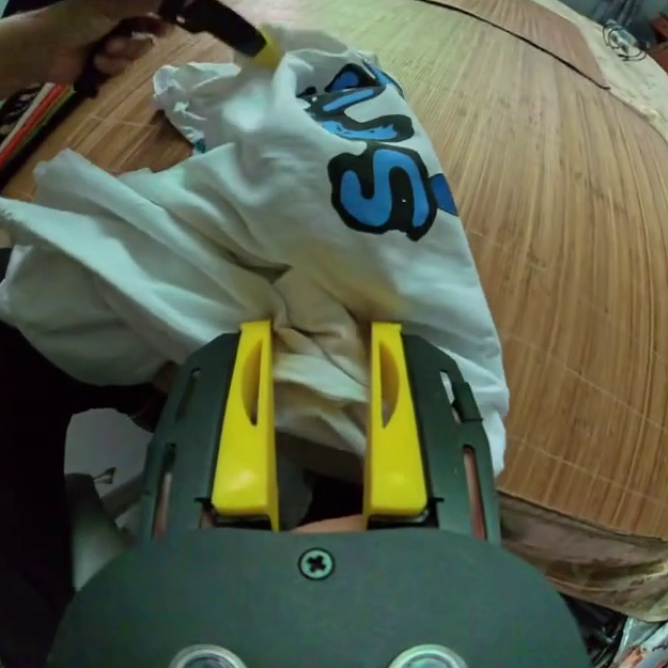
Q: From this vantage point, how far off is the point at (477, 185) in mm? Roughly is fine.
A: 238
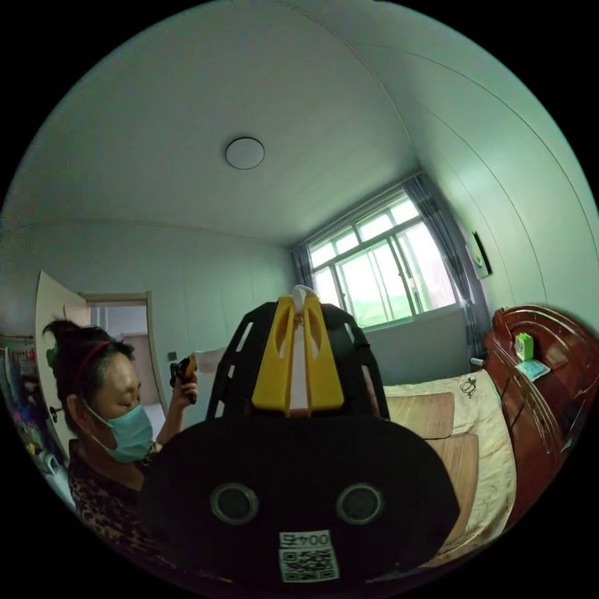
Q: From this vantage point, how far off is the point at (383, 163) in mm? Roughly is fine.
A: 1931
